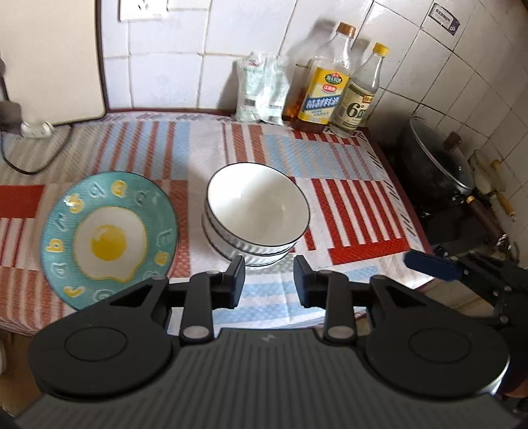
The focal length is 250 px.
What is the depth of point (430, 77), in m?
0.499
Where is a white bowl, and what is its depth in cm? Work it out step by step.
Location: (255, 207)
Endpoints: (212, 177), (298, 238)
Size in pixels = √((298 - 212)² + (238 - 177)²) = 105 px
True size ≈ 11.6 cm
Distance = focal length × true size / size in pixels = 250 × 11.6 / 105 = 27.6 cm
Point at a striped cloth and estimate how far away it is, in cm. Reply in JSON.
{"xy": [362, 228], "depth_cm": 41.7}
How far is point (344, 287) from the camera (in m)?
0.087
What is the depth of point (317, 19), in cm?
37.0
